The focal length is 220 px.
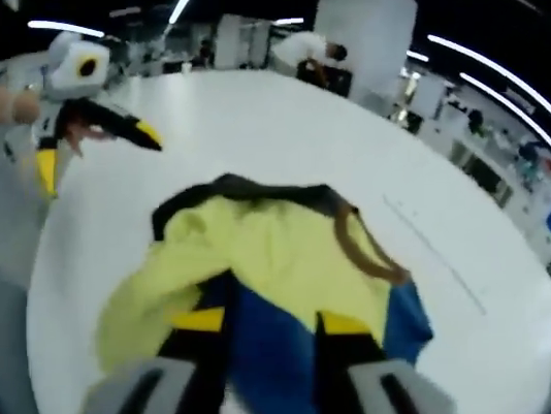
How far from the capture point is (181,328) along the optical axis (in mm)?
75

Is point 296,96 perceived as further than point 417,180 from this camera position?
Yes

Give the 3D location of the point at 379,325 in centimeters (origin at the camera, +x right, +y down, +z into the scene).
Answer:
(10.7, 12.1, 17.9)

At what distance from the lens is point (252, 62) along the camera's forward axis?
4.701 metres

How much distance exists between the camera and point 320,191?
31.9cm

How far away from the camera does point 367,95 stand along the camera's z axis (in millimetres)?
2363

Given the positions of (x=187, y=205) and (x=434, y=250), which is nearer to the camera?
(x=187, y=205)

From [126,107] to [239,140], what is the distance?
538 millimetres

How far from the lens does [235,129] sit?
48.6 centimetres

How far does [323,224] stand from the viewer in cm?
28.0

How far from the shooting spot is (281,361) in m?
0.129

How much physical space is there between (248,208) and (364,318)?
0.191m

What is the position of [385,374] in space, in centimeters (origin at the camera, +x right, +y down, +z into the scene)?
(3.6, 5.3, 4.7)

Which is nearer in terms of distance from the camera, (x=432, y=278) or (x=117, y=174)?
(x=432, y=278)

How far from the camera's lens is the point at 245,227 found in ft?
0.828

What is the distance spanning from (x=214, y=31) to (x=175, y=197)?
19.561ft

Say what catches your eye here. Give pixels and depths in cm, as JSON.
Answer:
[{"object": "garment", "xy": [258, 252], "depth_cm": 23.0}]

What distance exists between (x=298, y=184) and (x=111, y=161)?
1.187 ft
